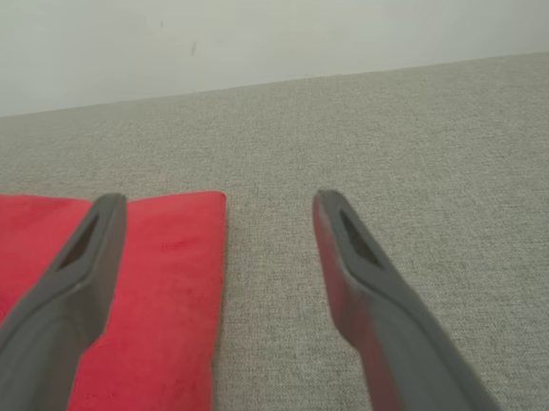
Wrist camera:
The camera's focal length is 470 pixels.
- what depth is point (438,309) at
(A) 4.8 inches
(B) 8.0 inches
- (B)
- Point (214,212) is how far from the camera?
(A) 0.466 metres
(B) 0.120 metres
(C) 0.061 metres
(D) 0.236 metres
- (D)
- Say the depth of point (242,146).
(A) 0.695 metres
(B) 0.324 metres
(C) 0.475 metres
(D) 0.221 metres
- (B)
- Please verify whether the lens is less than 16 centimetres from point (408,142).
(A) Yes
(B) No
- (B)
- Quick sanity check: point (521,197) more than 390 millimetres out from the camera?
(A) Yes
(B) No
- (B)
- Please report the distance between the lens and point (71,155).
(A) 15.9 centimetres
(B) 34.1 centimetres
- (B)
